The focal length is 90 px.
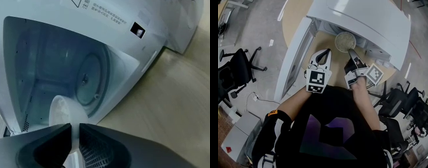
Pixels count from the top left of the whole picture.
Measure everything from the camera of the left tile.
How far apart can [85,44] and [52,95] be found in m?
0.258

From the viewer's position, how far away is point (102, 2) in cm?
6.5

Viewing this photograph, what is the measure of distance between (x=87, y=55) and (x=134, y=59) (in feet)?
0.630

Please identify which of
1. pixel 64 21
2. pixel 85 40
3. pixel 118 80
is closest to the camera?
pixel 64 21

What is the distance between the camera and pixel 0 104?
0.255 feet

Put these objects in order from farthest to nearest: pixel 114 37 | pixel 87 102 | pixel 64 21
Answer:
1. pixel 87 102
2. pixel 114 37
3. pixel 64 21

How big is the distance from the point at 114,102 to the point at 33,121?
0.248 meters

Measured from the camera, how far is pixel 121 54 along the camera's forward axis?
0.177 m

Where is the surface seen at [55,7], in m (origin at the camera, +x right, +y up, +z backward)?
(-0.038, 0.068, -0.053)

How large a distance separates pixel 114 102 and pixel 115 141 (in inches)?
5.53

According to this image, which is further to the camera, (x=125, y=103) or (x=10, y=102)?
(x=125, y=103)

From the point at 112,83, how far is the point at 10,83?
180mm

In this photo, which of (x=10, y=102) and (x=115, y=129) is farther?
(x=115, y=129)

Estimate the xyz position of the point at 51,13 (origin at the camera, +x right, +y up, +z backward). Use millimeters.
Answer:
(-44, 64, -55)

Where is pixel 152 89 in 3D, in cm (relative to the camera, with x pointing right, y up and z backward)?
(8.9, -1.0, -16.8)

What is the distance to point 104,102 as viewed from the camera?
0.201 metres

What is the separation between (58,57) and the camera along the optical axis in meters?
0.314

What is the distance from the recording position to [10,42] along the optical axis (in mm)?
53

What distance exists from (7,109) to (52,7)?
178 millimetres

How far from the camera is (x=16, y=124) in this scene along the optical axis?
12.8 centimetres

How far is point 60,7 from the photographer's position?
5.5 centimetres

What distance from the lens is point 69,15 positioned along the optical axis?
6.4 centimetres

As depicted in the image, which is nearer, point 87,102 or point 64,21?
point 64,21
